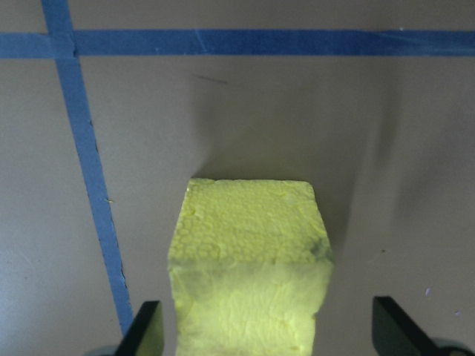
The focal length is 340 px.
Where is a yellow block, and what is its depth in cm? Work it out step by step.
Position in the image: (249, 259)
Edges: (168, 267), (332, 267)
Size in pixels = 332 - 168 = 164 px
Actual size ≈ 5.8 cm
Depth = focal length × actual size / size in pixels = 340 × 5.8 / 164 = 12.0 cm
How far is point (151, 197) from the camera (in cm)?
17.6
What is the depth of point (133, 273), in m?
0.202
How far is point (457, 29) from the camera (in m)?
0.135
